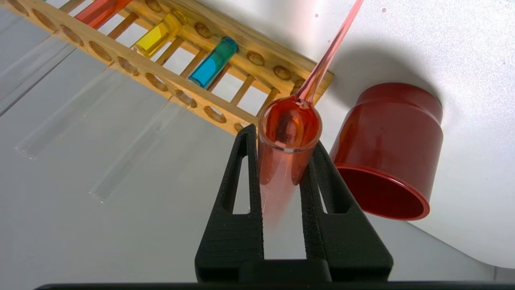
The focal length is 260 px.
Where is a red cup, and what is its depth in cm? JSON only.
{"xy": [385, 151], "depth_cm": 17.7}
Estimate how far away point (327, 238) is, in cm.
7.3
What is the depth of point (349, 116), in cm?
22.5
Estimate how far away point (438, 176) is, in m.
0.29
